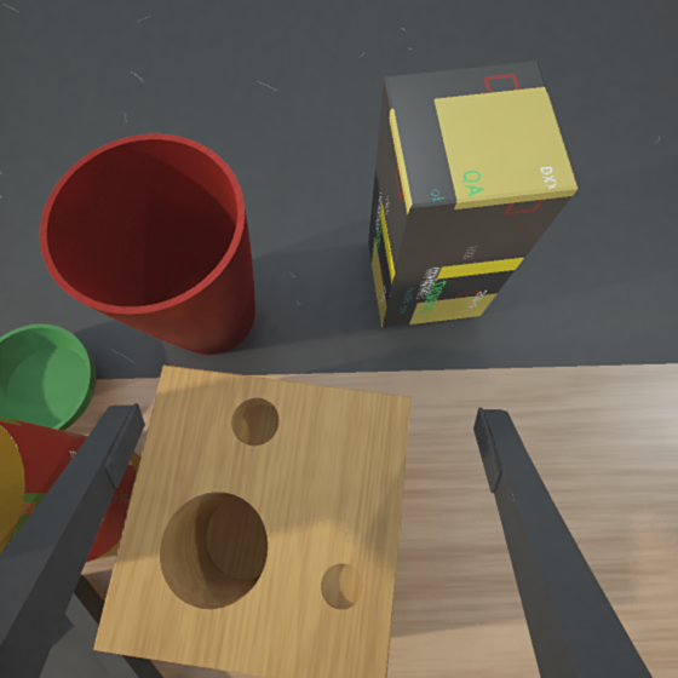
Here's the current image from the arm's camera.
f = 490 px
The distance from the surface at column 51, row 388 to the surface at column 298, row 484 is 137 mm.
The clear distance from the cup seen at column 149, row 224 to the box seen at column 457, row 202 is 48 mm.
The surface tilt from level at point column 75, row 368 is 0°.
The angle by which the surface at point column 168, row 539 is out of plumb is 0°.
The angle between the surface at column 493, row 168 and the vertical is 90°.
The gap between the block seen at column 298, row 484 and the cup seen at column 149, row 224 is 11 mm.
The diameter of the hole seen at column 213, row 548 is 34 mm.
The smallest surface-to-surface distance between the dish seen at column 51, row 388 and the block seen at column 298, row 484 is 46 mm.
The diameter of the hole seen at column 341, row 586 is 13 mm.
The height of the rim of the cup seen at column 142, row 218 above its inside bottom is 77 mm.
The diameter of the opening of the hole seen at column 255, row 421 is 16 mm.
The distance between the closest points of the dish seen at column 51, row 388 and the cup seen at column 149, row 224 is 31 mm.
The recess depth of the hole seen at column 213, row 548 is 54 mm.
